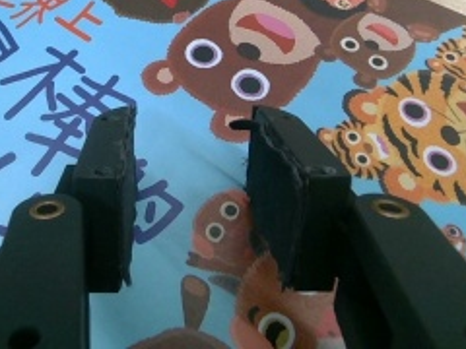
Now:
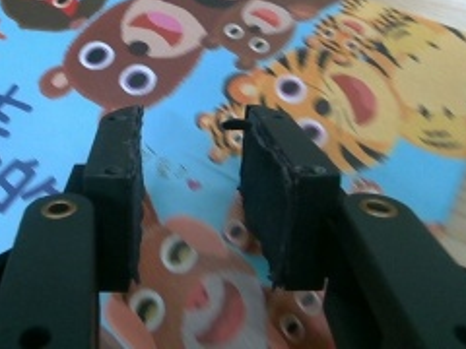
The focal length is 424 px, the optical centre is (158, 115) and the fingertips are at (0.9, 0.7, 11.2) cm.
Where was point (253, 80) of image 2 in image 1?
[374, 98]
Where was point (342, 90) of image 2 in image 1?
out of view
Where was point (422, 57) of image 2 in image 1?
out of view
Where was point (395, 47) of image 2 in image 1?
out of view
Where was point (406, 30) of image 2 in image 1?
out of view
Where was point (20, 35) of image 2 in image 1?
[117, 22]
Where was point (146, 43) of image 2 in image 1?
[256, 46]
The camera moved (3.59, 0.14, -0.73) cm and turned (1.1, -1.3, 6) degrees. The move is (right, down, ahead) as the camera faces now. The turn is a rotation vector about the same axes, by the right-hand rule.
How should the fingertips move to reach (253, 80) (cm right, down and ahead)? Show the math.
Same point in image 1: (374, 98)
Lens distortion: small
Corrected for the turn = (374, 98) rotated by (-1.1, 1.3, -6) degrees = (383, 83)
Shift in x = 383 - 253 = 130 px
Pixels from centre = 383 - 158 = 225 px
Depth = (focal length × move right - pixels from centre × move ahead) / shift = (424 × 3.59 - 225 × (-0.73)) / 130 = (1522.16 - (-164.25)) / 130 = 1686.41 / 130 = 13.0 cm
Right of the camera = (x - centre x) × depth / focal length = (253 - 158) × 13.0 / 424 = 2.9 cm
Down from the camera = (y - centre y) × depth / focal length = (80 - 115) × 13.0 / 424 = -1.1 cm
From the fingertips = (right, down, depth) - fingertips = (2.9, -1.1, 13.0) - (0.9, 0.7, 11.2) = (2.0, -1.8, 1.8) cm
If I closed now, would that point be between the fingertips? no
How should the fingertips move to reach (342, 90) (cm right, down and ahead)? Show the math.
Same point in image 1: out of view, so can't triangulate
Depth ≈ 12.2 cm
Right of the camera = (x - centre x) × depth / focal length = (342 - 158) × 12.2 / 424 = 5.3 cm
Down from the camera = (y - centre y) × depth / focal length = (90 - 115) × 12.2 / 424 = -0.7 cm
From the fingertips = (right, down, depth) - fingertips = (5.3, -0.7, 12.2) - (0.9, 0.7, 11.2) = (4.4, -1.4, 1.0) cm
If I closed now, would that point be between the fingertips? maybe
